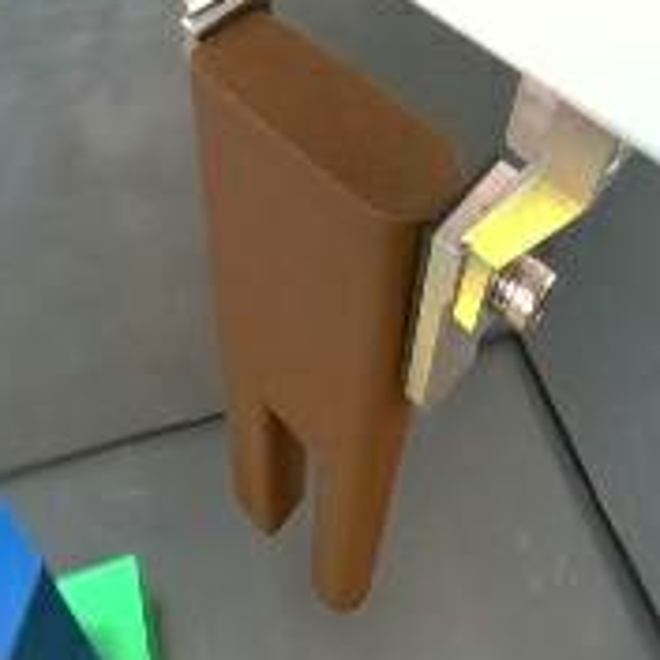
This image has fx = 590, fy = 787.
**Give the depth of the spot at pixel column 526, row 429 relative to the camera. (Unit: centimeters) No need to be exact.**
Around 40 centimeters.

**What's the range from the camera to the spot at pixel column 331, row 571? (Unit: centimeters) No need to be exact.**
Around 20 centimeters.

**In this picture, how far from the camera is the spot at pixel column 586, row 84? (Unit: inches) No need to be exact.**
Around 3 inches.

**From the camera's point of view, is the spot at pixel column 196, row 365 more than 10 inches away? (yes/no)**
Yes.

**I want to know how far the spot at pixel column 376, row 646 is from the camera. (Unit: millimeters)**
Around 321 millimeters.

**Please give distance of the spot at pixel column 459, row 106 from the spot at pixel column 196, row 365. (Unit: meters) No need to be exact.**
Around 0.22 meters.

